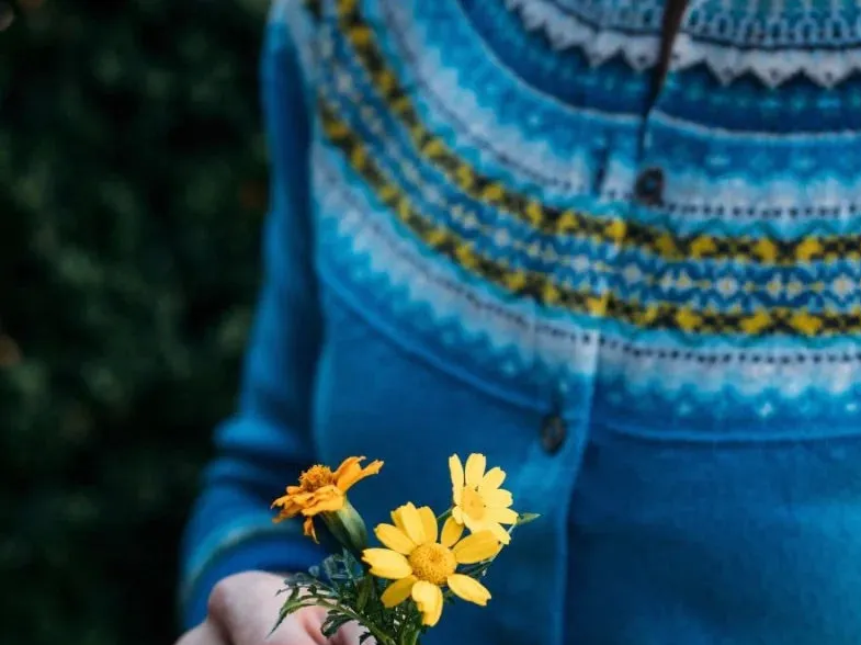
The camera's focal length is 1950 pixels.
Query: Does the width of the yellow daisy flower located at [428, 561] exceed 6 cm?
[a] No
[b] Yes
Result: a
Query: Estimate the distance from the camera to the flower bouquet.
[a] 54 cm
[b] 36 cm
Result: a
